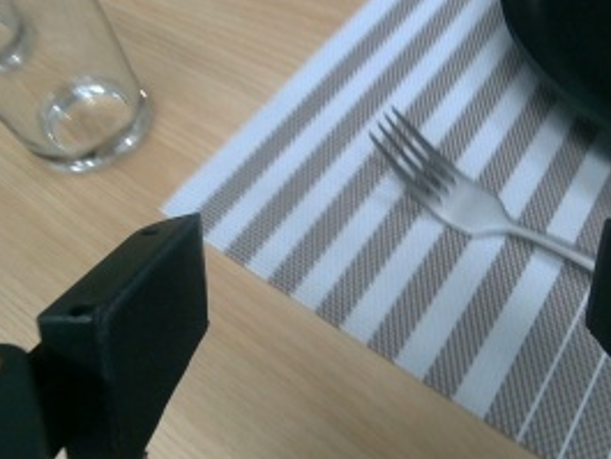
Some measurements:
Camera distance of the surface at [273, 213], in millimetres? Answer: 211 mm
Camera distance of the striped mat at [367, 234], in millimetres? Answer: 200 mm
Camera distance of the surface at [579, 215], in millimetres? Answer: 192 mm
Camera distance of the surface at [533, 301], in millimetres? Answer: 177 mm
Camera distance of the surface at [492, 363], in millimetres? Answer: 168 mm
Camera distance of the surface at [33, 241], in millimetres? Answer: 220 mm
